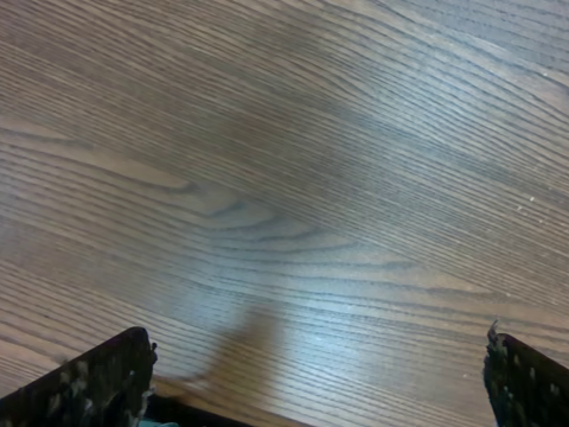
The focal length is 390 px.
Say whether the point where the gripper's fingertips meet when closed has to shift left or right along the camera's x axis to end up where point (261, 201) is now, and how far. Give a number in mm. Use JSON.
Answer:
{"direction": "left", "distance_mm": 25}

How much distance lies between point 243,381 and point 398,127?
0.835ft

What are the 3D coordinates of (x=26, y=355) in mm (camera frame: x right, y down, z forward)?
(-230, 127, 367)

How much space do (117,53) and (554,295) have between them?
14.81 inches

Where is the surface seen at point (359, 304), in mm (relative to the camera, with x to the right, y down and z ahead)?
(62, 74, 311)

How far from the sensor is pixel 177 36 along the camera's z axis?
27.0cm

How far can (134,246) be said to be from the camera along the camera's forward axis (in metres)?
0.321

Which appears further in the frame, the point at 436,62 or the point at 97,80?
the point at 97,80

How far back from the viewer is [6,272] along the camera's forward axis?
34.3cm

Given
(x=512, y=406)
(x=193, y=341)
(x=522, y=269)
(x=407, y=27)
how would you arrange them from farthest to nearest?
(x=193, y=341) → (x=522, y=269) → (x=407, y=27) → (x=512, y=406)

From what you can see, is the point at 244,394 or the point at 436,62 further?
the point at 244,394

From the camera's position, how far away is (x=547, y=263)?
0.281 meters

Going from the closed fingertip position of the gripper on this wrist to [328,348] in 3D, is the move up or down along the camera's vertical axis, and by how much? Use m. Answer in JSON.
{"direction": "down", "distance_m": 0.081}

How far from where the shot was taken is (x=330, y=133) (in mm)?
275

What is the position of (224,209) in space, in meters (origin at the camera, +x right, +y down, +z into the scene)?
(-0.045, -0.003, 0.302)

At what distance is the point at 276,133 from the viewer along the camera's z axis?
280 millimetres

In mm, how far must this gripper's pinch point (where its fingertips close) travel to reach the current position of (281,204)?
205

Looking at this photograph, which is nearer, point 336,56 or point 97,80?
point 336,56

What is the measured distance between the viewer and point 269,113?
0.276 m

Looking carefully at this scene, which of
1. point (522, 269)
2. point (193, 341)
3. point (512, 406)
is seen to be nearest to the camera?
point (512, 406)

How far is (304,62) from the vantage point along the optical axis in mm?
264

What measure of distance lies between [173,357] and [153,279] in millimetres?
76

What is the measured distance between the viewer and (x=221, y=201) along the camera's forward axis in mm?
300

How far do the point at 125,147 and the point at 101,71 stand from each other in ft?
0.177

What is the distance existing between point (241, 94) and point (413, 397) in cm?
29.3

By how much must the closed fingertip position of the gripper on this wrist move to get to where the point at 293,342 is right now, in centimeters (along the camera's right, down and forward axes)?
(0.0, 7.6, 23.5)

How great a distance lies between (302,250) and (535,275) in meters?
0.186
